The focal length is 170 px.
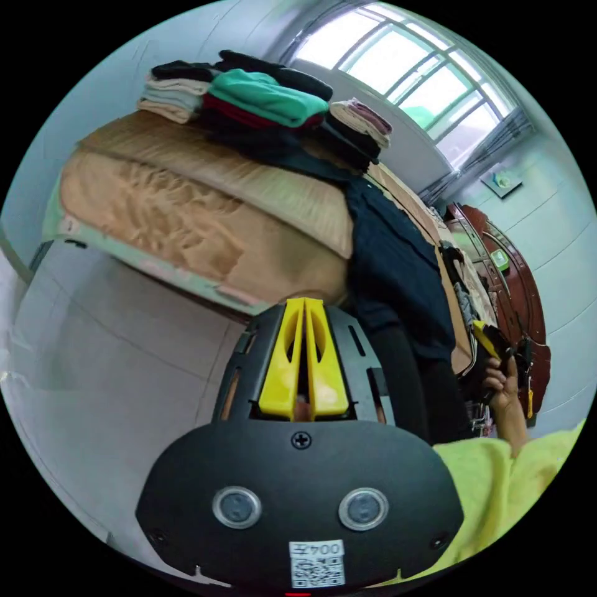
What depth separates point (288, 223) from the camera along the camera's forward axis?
0.326 meters

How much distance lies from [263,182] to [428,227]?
142.4 cm

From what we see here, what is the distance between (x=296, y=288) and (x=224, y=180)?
0.951 ft

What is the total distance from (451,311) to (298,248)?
2.779 ft

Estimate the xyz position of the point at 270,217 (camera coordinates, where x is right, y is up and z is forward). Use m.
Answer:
(-0.060, 0.171, 0.316)

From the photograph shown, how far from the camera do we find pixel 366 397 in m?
0.064

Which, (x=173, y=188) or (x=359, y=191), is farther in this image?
(x=359, y=191)

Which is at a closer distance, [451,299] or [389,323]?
[389,323]

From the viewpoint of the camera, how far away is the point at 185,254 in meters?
0.337

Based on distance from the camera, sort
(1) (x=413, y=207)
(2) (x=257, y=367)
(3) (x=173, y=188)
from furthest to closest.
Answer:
(1) (x=413, y=207)
(3) (x=173, y=188)
(2) (x=257, y=367)

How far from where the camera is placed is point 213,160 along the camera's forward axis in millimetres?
303

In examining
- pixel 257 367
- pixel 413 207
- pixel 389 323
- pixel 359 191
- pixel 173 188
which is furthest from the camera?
pixel 413 207

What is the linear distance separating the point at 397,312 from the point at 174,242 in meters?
0.567

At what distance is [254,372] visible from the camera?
0.238 feet

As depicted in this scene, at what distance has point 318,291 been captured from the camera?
398 mm

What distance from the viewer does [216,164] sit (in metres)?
0.300

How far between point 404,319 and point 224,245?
0.474 metres

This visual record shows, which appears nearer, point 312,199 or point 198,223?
point 198,223

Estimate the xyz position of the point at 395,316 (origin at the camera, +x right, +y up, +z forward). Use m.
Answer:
(0.234, -0.028, 0.400)

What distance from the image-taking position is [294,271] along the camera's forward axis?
0.372 meters

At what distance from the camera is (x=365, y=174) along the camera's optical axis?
0.837 m

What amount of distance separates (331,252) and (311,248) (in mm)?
42

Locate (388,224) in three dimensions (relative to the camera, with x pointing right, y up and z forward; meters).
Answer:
(0.329, 0.307, 0.573)
